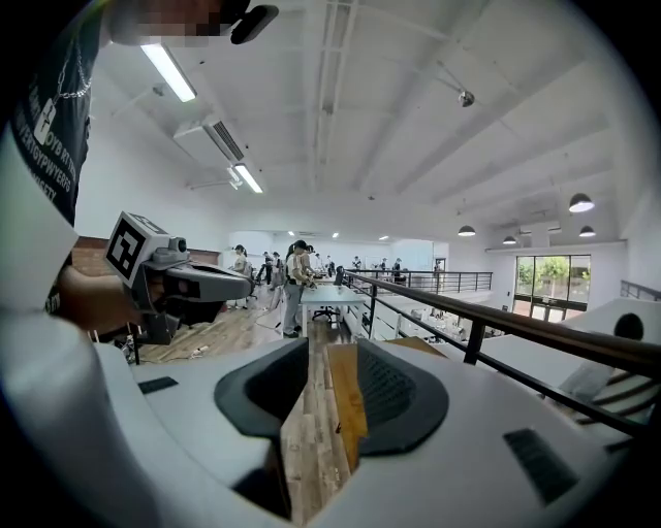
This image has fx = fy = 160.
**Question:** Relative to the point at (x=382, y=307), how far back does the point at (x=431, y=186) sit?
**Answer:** In this image, the point at (x=431, y=186) is behind the point at (x=382, y=307) by roughly 276 centimeters.

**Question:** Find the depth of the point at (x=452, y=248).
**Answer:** The camera depth at the point at (x=452, y=248) is 516 centimeters.

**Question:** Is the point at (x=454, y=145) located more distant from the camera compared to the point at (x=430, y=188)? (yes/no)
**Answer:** No

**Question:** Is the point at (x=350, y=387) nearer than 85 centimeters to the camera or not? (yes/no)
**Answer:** Yes

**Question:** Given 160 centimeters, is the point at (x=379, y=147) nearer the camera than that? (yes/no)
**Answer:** No

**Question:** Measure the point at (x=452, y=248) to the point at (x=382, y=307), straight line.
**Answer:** The distance of the point at (x=452, y=248) from the point at (x=382, y=307) is about 584 centimeters.

